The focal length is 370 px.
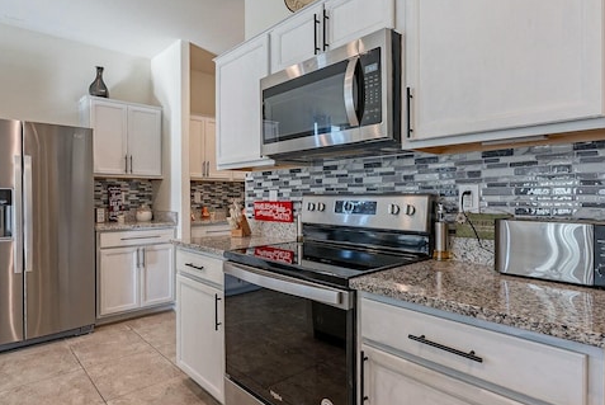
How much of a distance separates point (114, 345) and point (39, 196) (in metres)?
1.29

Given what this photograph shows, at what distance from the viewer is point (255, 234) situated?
98.8 inches

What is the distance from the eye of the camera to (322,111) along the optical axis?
1.67 m

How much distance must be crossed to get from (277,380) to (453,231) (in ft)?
3.10

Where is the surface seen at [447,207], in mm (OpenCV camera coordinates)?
(598, 20, 1636)

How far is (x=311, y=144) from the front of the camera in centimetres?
171

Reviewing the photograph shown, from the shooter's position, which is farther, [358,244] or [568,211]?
[358,244]

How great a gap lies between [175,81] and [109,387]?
275cm

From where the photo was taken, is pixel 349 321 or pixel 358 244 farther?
pixel 358 244

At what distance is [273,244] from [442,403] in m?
1.18

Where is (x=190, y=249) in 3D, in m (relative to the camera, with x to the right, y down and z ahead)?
(-0.64, 0.26, 2.04)

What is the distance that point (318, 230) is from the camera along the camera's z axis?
2.06 metres

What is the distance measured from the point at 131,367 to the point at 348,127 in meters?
2.13

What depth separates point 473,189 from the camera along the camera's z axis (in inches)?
61.7

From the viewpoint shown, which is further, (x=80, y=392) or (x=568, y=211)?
(x=80, y=392)

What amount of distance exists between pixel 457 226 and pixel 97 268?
2.86 meters

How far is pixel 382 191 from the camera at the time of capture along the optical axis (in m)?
1.86

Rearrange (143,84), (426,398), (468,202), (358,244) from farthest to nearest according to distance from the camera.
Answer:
(143,84), (358,244), (468,202), (426,398)

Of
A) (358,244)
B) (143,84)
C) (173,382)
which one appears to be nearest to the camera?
(358,244)

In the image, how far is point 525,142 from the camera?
1.38m

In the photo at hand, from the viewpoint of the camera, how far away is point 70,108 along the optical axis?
134 inches

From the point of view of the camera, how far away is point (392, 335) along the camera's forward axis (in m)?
1.14

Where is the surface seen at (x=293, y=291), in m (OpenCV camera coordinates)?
(-0.04, 0.33, 1.39)
